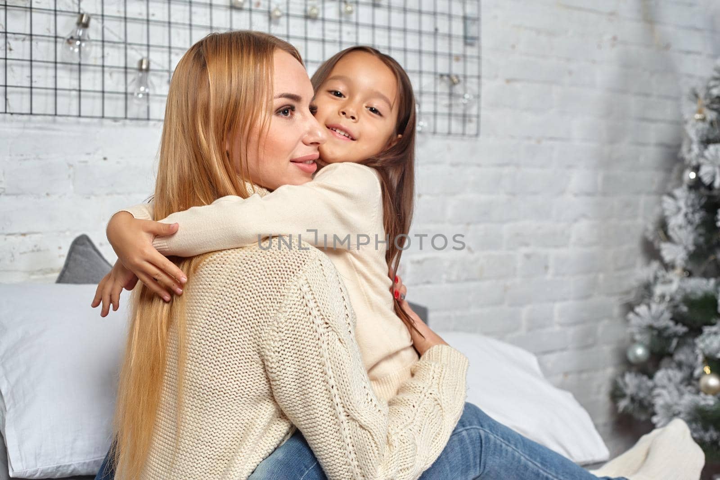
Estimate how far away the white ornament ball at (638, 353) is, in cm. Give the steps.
Endpoints: (625, 353), (650, 353)
Real span: about 7.9 cm
Span in pixels = 650 - 625 = 25 px
Focal length: about 660 px
Distance from the camera = focal length * real span / span in pixels = 660 * 7.9 / 25 = 208.6 cm
